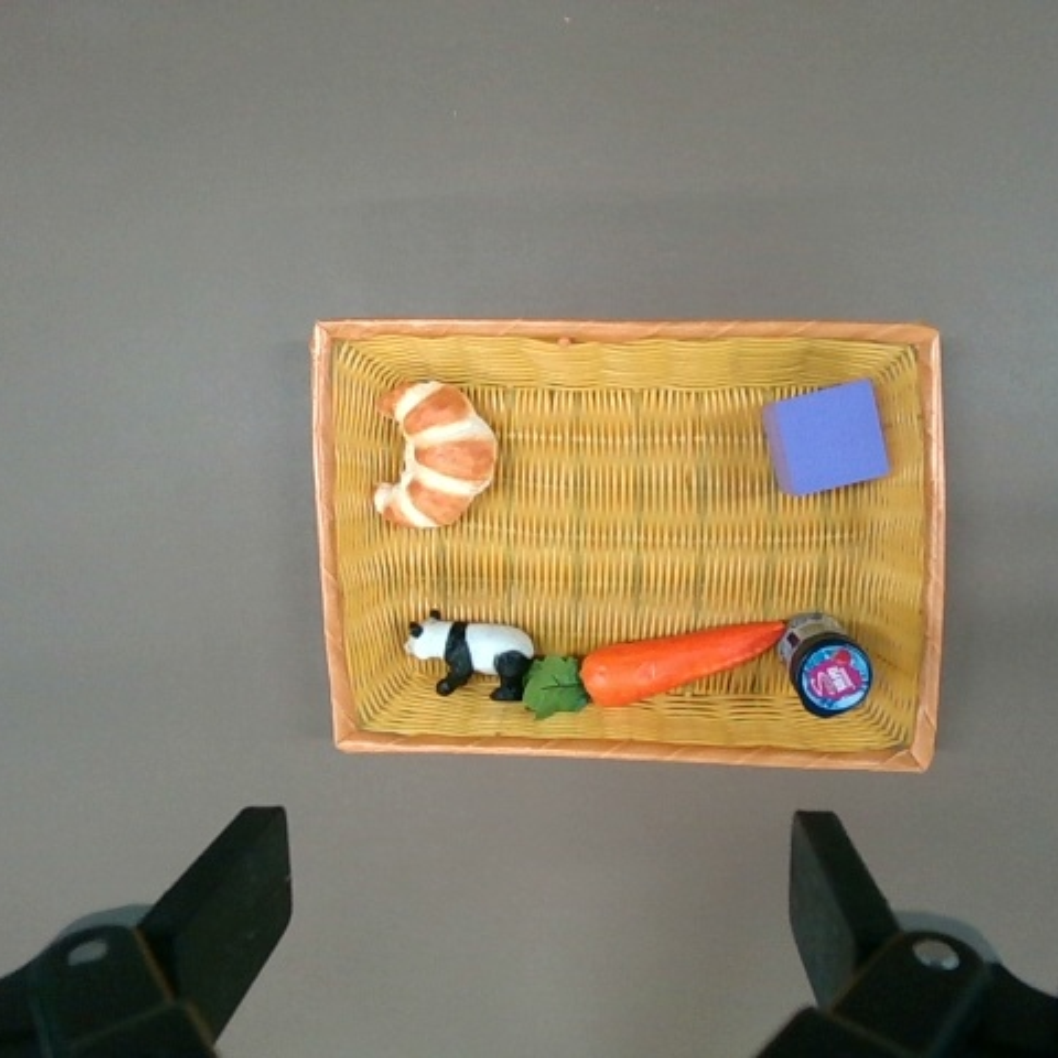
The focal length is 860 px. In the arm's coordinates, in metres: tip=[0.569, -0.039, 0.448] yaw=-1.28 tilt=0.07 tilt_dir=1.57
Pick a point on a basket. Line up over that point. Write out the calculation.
Basket: at (633, 519)
Where the gripper would land: (621, 582)
Error right in the image ≈ 0.009 m
Error up in the image ≈ 0.045 m
Image right, in the arm's axes = (cos(yaw), sin(yaw)) = (cos(-1.28), sin(-1.28)) = (0.287, -0.958)
Image up, in the arm's axes = (-sin(yaw), cos(yaw)) = (0.958, 0.287)
Move = error right × image right + error up × image up = 0.009 × (0.287, -0.958) + 0.045 × (0.958, 0.287) = (0.046, 0.004) m
New position = tip + move = (0.569, -0.039) + (0.046, 0.004) = (0.615, -0.035) m
Length of the move = √(0.046² + 0.004²) = 0.046 m
Lined up to begin with (within 0.02 m)? 0.046 ≥ 0.02, so no
